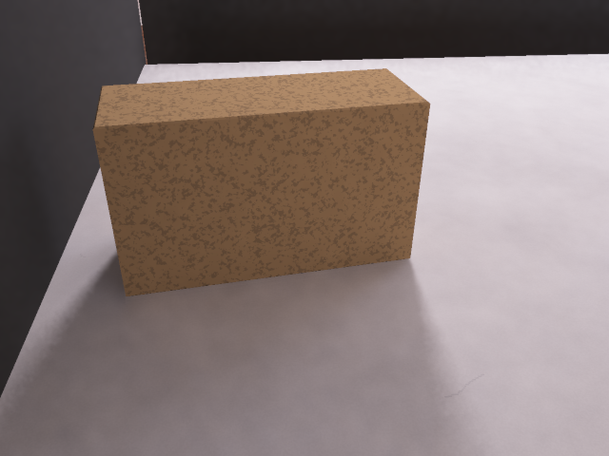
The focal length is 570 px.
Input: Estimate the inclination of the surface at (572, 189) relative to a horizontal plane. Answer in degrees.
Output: 0
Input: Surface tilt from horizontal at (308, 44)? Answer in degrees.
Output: 90
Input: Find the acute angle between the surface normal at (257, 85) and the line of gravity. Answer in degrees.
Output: 0
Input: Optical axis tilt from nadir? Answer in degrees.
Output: 58
